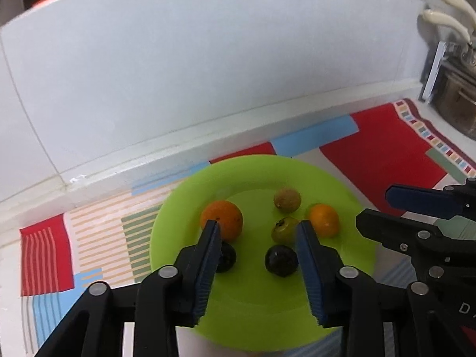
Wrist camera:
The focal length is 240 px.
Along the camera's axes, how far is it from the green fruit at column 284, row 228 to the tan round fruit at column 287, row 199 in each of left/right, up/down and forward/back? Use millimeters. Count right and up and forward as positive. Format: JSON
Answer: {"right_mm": 6, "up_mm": 23, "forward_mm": 29}
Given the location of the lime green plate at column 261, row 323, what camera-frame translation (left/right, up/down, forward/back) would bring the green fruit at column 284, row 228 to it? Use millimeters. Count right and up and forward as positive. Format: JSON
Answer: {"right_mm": -22, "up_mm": -71, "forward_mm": -50}
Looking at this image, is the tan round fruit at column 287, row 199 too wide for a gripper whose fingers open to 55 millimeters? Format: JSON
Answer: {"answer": false}
